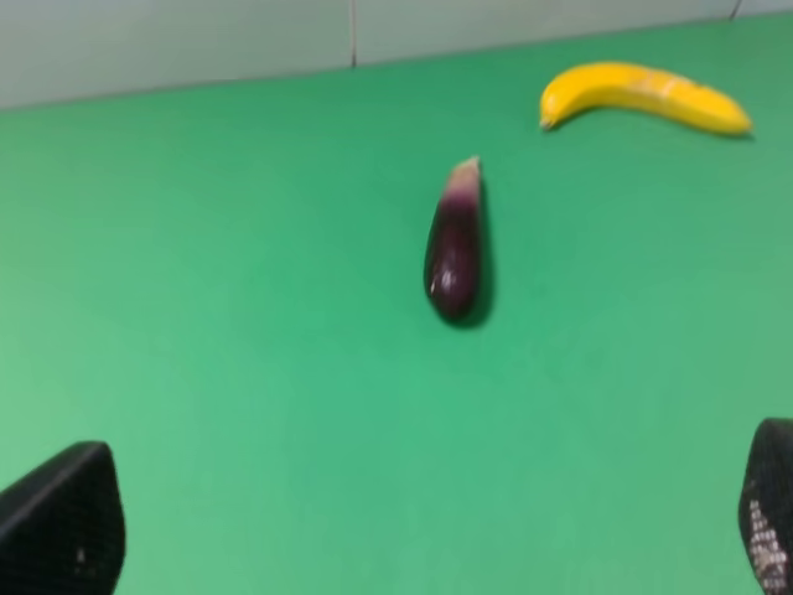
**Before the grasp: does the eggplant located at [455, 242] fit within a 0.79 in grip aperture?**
No.

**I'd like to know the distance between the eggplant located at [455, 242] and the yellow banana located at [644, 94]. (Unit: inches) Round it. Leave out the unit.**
10

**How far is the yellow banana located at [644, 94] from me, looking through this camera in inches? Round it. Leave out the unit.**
27

